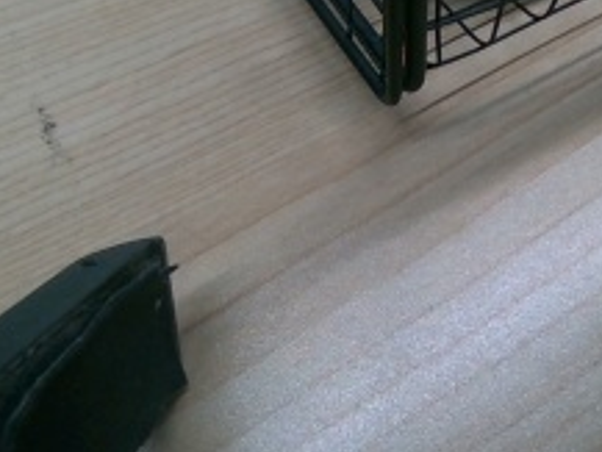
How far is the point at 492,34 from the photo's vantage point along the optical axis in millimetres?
120

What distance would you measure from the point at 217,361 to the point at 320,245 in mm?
26

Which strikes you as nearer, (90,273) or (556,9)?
(90,273)

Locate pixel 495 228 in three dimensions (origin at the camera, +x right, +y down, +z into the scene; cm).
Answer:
(3.5, 0.1, 10.5)

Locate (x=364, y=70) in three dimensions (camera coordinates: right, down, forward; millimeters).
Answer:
(13, -31, 120)

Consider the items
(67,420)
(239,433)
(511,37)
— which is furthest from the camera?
(511,37)

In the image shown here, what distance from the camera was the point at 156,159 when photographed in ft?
0.405

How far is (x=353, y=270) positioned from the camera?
106 millimetres

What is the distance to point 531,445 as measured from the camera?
88mm

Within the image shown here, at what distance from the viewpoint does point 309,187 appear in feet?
0.378

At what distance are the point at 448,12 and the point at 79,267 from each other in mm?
82

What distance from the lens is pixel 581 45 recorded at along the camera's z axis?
0.120m

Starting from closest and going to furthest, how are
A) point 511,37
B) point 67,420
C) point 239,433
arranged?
point 67,420
point 239,433
point 511,37

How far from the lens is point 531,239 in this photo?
103 mm

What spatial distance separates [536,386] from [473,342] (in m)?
0.012

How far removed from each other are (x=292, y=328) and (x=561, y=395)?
1.79 inches

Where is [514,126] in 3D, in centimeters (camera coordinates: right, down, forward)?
(4.2, -2.0, 11.4)

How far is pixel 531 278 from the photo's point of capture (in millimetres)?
100

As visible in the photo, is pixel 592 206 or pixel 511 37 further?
pixel 511 37

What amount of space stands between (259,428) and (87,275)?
0.038 metres

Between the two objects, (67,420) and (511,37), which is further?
(511,37)

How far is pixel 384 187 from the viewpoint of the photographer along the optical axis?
0.370 feet
